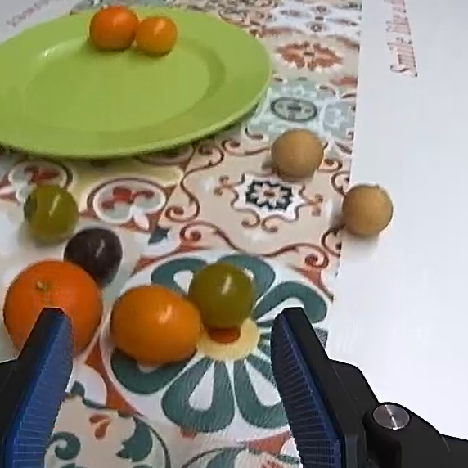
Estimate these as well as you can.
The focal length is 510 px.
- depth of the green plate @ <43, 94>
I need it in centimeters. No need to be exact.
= 35
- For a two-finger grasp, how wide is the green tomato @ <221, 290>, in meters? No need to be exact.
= 0.03
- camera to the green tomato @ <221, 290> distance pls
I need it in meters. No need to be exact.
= 0.19
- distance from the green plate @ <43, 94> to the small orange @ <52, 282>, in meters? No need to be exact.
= 0.20
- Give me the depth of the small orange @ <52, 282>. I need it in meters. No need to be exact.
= 0.19
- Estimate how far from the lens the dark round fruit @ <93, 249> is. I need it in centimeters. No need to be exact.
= 22
